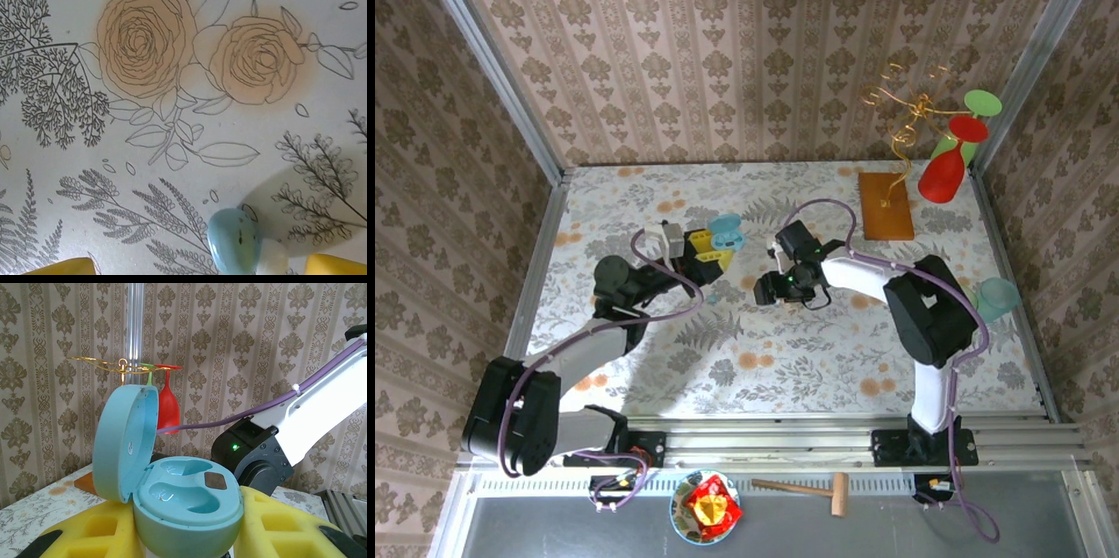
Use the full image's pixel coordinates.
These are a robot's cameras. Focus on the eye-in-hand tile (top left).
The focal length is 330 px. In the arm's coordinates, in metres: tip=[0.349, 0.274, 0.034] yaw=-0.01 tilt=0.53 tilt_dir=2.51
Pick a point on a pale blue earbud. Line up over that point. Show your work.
Pale blue earbud: pixel (237, 242)
Where the gripper would land: (211, 259)
Gap right in the image ≈ 0.009 m
Gap up in the image ≈ 0.007 m
Image right, in the arm's axes = (cos(yaw), sin(yaw)) = (cos(-0.01), sin(-0.01)) = (1.000, -0.010)
Image up, in the arm's axes = (-sin(yaw), cos(yaw)) = (0.010, 1.000)
Move = gap right × image right + gap up × image up = 0.009 × (1.000, -0.010) + 0.007 × (0.010, 1.000) = (0.009, 0.007) m
Target = tip + move = (0.349, 0.274) + (0.009, 0.007) = (0.358, 0.281) m
Distance to move = √(0.009² + 0.007²) = 0.011 m
Lined up already (within 0.02 m)? 0.011 < 0.02, so yes
